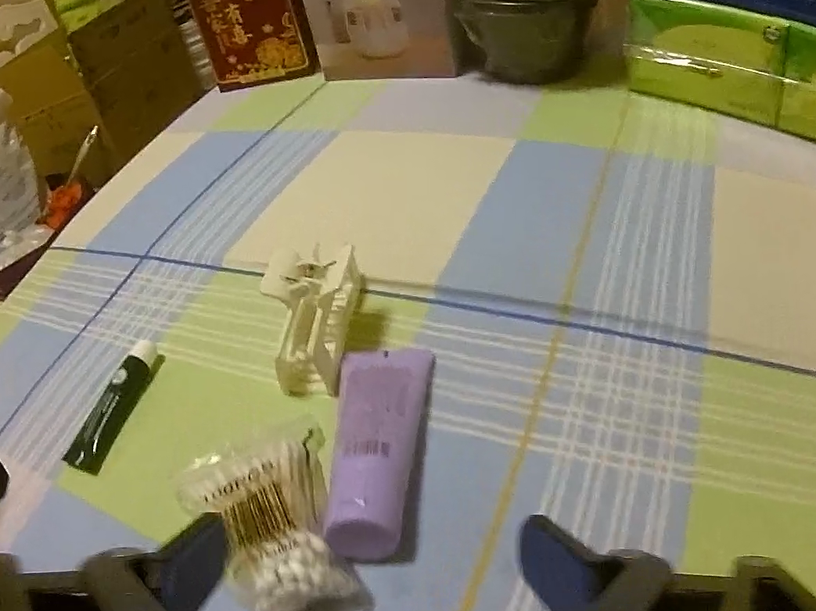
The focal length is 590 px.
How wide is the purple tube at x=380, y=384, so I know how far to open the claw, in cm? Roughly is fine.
3cm

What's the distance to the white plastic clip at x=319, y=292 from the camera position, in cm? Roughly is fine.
27cm

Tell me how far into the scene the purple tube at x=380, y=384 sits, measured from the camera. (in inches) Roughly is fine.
10in

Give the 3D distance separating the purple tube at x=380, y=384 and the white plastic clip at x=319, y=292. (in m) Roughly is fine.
0.05m

